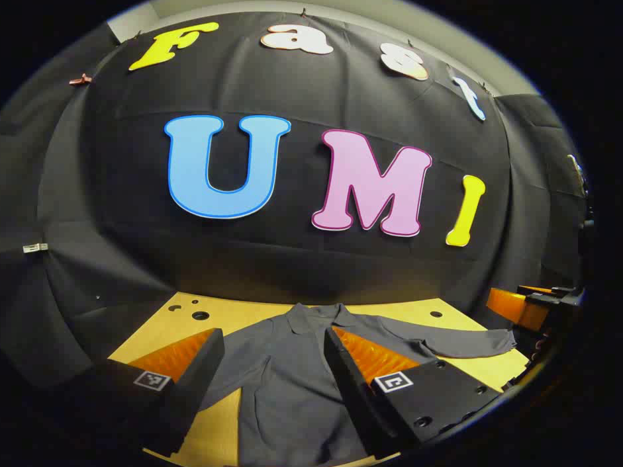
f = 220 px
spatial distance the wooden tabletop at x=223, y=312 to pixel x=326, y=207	47.6 cm
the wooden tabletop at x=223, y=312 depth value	57.9 cm
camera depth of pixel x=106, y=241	45.4 cm
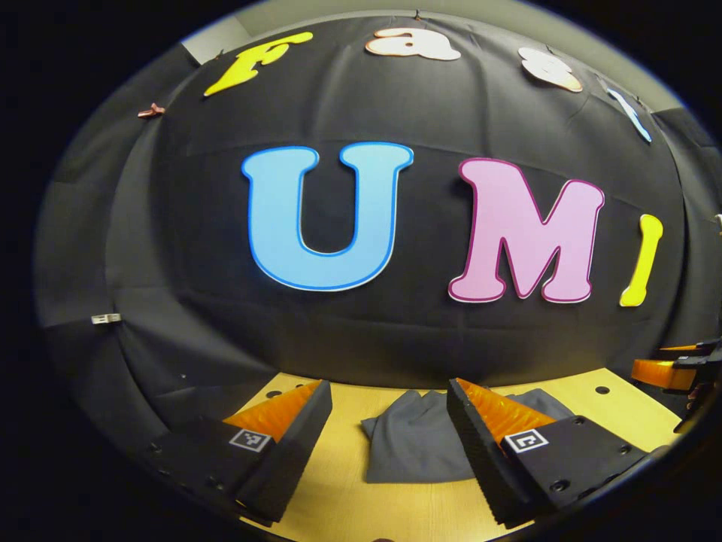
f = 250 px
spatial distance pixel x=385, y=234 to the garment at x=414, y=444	47.1 cm
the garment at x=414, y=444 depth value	34.9 cm
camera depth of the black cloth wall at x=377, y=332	48.5 cm
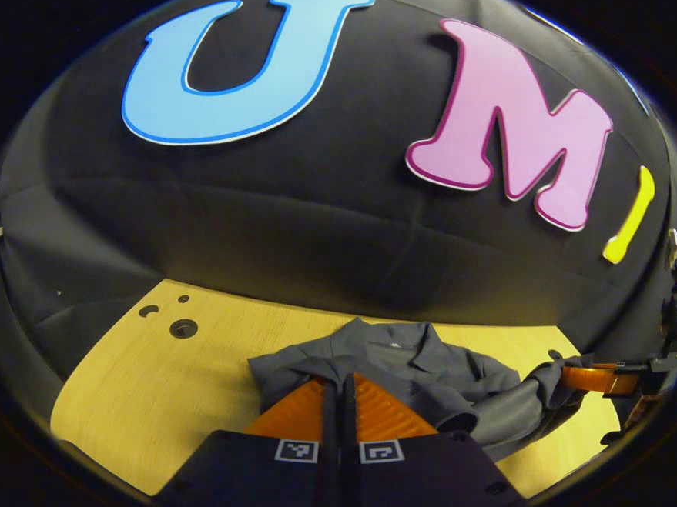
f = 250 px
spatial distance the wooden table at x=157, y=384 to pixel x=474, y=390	49.9 cm
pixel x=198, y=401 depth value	23.1 cm
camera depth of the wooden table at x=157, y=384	22.8 cm
